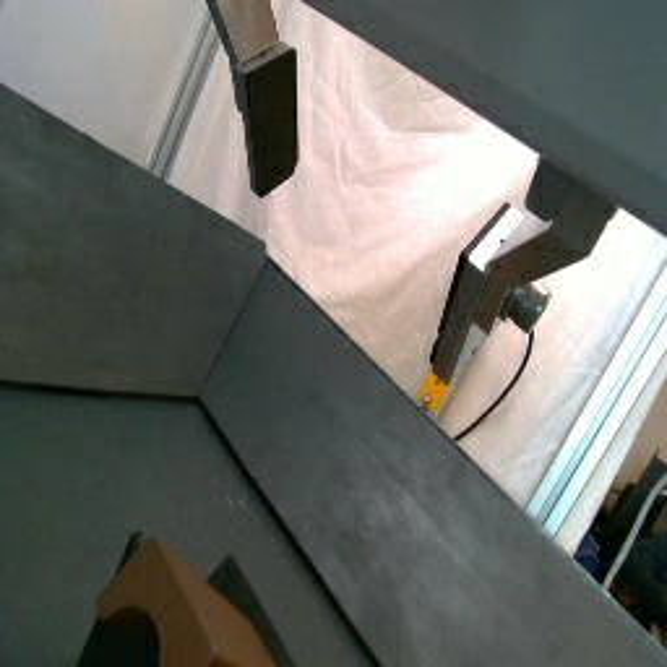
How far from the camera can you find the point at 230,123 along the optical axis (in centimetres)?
91.3

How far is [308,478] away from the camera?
46.6 centimetres

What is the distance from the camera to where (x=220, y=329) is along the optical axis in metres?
0.57

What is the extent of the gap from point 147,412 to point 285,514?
0.17m

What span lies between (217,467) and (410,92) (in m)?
0.56

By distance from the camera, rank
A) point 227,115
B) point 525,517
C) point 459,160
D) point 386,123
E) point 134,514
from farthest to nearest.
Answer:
point 227,115
point 386,123
point 459,160
point 525,517
point 134,514

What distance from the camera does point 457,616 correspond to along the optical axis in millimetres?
392

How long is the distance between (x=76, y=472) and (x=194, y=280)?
251mm

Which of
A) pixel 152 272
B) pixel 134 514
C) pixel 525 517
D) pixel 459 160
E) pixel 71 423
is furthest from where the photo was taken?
pixel 459 160

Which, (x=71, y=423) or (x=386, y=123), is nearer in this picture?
(x=71, y=423)

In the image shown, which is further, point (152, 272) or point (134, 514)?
point (152, 272)

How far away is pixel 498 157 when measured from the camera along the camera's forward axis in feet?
1.94

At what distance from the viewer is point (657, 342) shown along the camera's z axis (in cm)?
48.5

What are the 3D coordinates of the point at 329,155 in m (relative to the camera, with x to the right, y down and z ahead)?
(0.007, -0.252, 0.755)

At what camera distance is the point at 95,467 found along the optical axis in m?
0.35

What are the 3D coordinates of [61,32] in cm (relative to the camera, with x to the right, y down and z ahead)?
(-48.3, -41.6, 73.7)

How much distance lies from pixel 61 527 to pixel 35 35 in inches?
28.60

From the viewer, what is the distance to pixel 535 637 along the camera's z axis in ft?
1.26

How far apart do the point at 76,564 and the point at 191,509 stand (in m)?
0.12

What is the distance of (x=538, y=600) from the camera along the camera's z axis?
400mm

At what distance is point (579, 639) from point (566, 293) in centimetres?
31.4

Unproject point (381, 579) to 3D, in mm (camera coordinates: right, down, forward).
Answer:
(56, 184, 408)

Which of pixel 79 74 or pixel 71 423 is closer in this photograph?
pixel 71 423
